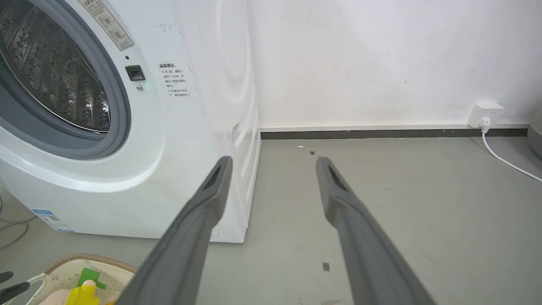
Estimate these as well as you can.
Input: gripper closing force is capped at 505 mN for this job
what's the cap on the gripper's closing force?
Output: it's capped at 505 mN.
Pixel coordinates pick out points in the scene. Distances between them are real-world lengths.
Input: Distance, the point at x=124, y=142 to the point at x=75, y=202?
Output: The distance is about 273 mm.
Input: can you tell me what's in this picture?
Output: a gripper's two grey fingers reach over a grey floor, with a white washing machine and a container of colourful items on the left and a plugged-in white cord by the wall on the right.
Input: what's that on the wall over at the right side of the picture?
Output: it's a white power socket with a plug and cord in it.
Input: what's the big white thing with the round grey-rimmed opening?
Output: a front-loading washing machine
